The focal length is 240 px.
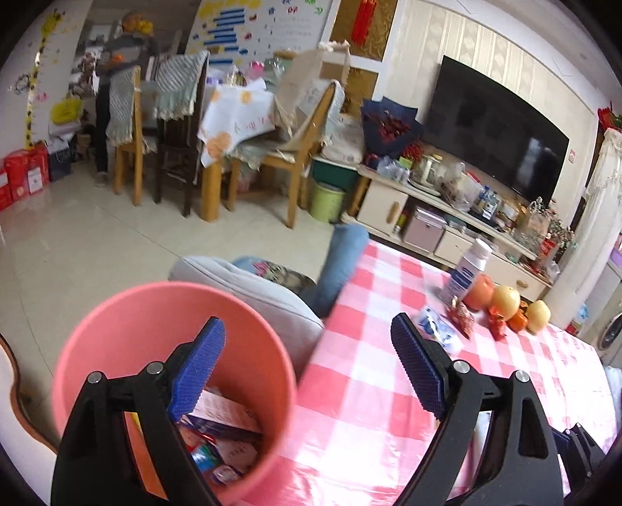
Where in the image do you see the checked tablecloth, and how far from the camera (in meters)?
[369, 389], 0.228 meters

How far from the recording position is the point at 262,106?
107.1 cm

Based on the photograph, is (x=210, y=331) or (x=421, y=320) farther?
(x=421, y=320)

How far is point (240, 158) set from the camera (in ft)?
4.145

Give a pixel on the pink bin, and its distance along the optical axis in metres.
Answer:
[155, 331], 0.216 metres

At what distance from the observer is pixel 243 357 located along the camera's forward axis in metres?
0.223

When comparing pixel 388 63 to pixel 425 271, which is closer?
pixel 425 271

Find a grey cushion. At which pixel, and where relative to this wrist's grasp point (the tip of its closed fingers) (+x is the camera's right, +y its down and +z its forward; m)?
(253, 280), offset (-0.071, -0.001, 0.178)

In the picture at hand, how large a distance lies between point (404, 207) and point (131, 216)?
1721 mm

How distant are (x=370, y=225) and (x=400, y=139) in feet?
1.931

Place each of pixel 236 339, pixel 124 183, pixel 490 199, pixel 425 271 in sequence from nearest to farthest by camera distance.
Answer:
pixel 236 339 < pixel 425 271 < pixel 490 199 < pixel 124 183

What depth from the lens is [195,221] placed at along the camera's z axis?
1.289m

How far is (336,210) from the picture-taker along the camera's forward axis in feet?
5.225

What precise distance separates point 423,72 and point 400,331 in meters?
1.838

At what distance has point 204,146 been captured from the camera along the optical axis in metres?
1.004

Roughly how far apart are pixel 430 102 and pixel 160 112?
66.50 inches

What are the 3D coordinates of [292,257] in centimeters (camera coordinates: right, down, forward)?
(-7.4, 1.7, 123.5)

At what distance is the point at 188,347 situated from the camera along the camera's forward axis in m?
0.081

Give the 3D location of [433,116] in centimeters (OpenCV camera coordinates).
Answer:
(84.6, -92.5, 124.1)

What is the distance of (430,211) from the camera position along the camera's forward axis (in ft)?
4.403
